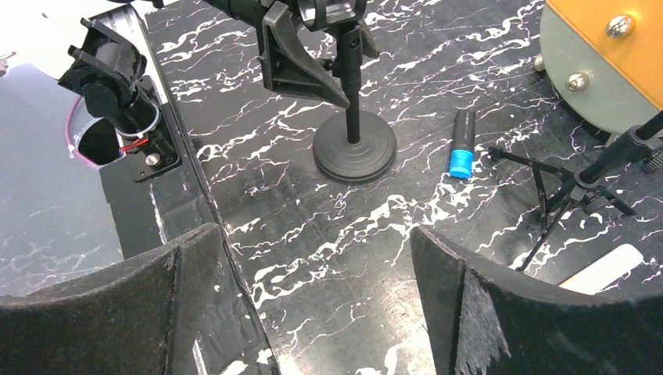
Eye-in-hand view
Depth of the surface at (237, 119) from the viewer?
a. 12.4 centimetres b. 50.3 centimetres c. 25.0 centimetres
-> b.
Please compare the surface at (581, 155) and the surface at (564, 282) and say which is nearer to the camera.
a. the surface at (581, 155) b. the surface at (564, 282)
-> b.
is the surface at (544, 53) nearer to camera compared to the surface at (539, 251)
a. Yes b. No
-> b.
